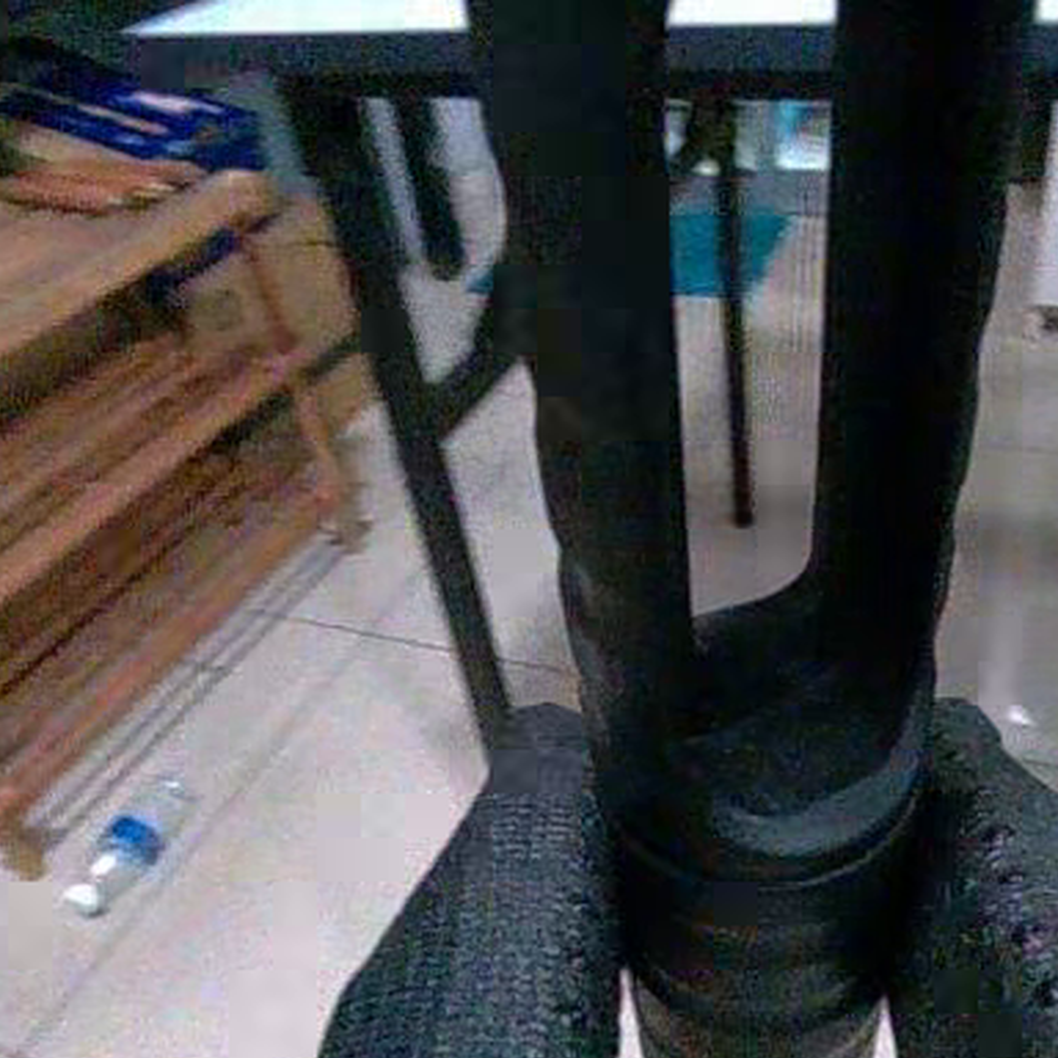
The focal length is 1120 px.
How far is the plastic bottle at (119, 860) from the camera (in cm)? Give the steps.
Real size ≈ 14.9 cm
Edge pixels: (85, 912), (175, 777)
Size in the image = √((175 - 85)² + (912 - 777)²) = 162 px
Distance from the camera = focal length × real size / size in the image = 1120 × 14.9 / 162 = 103.0 cm
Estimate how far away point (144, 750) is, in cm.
114.6
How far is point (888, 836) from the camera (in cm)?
7.6
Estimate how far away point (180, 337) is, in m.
1.27
